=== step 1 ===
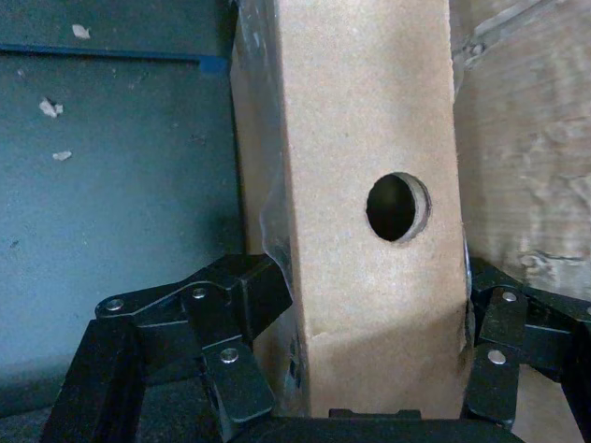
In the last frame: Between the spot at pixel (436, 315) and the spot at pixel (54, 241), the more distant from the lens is the spot at pixel (54, 241).
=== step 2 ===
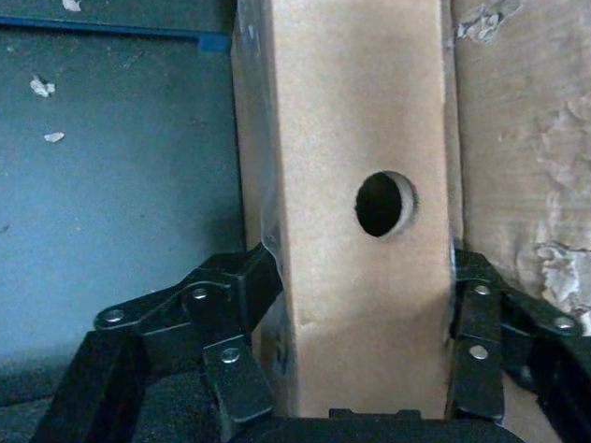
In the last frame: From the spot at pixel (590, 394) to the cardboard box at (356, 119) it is 8.6 centimeters.
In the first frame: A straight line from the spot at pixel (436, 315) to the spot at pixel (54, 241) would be 19.6 centimeters long.
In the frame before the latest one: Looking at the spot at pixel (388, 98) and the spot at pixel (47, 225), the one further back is the spot at pixel (47, 225).
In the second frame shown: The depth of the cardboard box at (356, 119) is 11.2 centimeters.
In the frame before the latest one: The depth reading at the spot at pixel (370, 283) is 11.2 centimeters.
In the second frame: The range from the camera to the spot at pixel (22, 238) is 20.9 centimeters.
